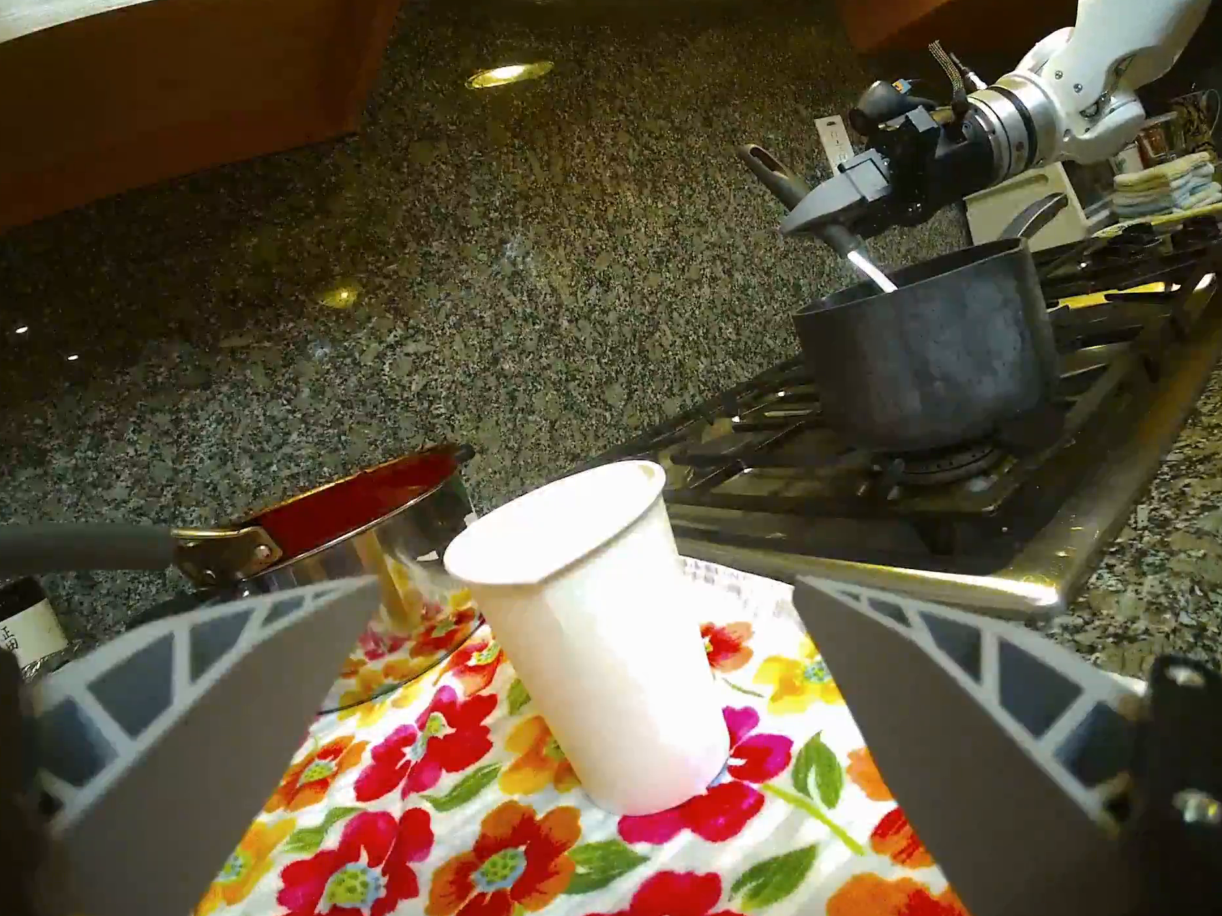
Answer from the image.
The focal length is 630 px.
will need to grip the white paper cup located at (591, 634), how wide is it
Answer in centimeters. 6.7 centimeters
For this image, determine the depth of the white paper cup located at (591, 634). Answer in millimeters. 190 millimeters
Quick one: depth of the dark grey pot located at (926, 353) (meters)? 0.330 meters
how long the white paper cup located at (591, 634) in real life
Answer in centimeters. 12.8 centimeters
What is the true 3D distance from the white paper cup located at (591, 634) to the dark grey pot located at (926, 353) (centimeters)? 25.0 centimeters
